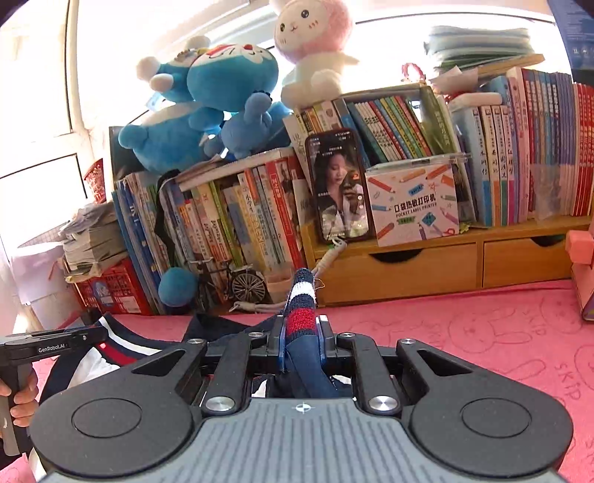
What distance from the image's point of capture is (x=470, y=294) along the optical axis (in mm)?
335

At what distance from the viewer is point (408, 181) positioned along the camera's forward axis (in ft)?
1.036

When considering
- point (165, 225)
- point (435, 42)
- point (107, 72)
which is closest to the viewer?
point (435, 42)

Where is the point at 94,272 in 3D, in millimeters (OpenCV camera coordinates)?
(-395, 29, 418)

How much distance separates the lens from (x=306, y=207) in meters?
0.410

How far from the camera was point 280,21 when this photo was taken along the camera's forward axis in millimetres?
353

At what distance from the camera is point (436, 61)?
1.038 feet

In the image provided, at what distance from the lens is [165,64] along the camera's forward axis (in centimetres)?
35.5

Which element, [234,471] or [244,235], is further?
[244,235]

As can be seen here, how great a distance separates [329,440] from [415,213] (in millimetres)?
325

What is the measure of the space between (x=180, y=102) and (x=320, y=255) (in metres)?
0.372

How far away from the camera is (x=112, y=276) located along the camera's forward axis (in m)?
0.521

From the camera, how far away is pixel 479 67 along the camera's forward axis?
26.4 centimetres

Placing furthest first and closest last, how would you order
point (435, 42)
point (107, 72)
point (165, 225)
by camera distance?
1. point (107, 72)
2. point (165, 225)
3. point (435, 42)

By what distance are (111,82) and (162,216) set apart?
536mm

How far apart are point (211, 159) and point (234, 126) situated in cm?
6.5

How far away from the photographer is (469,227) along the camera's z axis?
1.083 feet

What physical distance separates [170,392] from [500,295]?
39.6 centimetres

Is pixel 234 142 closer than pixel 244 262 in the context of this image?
Yes

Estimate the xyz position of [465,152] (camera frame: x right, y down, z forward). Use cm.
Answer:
(22.6, -14.5, 31.9)

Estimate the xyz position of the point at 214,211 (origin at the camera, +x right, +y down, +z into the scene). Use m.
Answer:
(-0.151, -0.077, 0.454)

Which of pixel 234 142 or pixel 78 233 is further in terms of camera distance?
pixel 78 233

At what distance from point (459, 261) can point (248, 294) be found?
339mm
